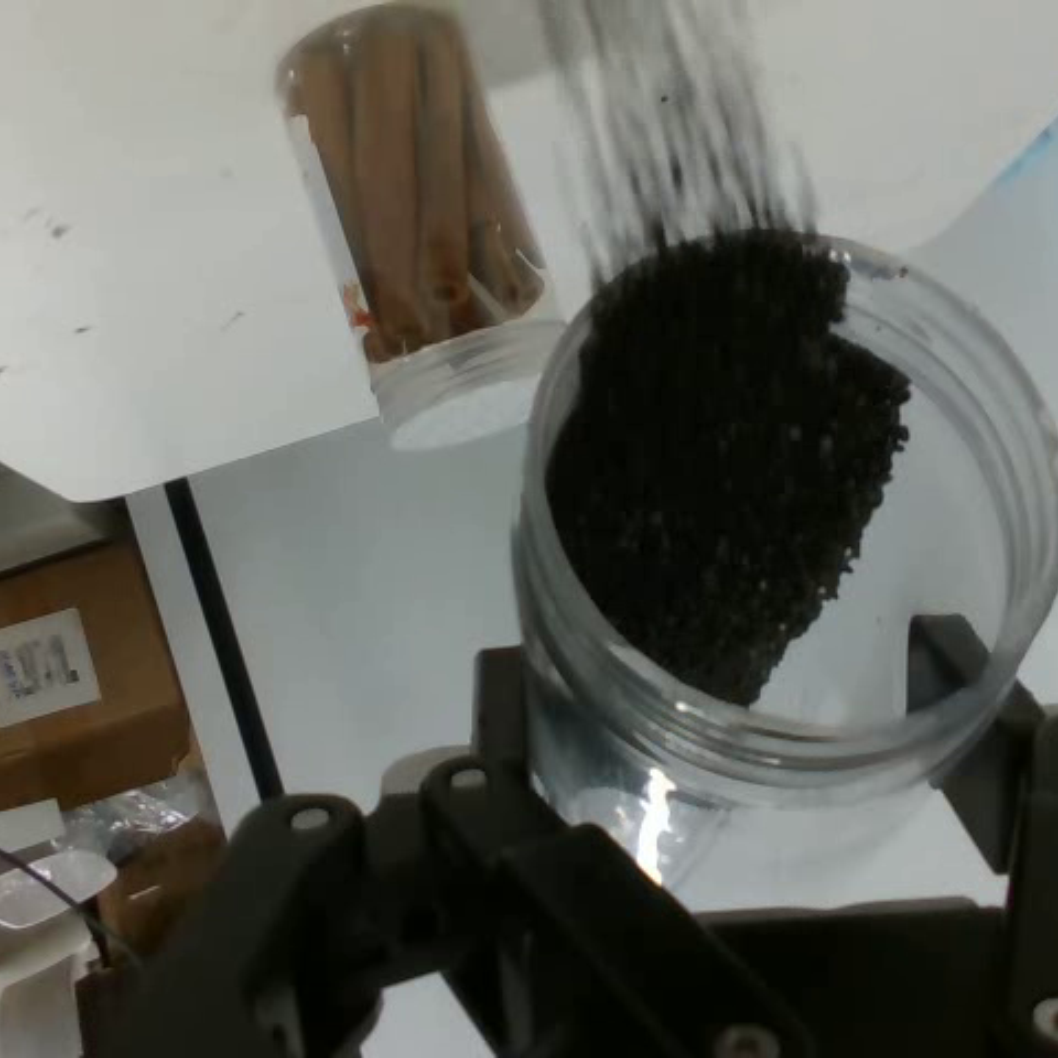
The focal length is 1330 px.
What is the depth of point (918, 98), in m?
0.62
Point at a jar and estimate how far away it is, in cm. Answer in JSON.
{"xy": [428, 241], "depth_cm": 38.6}
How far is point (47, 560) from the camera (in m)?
1.33
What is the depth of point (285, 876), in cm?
12.9
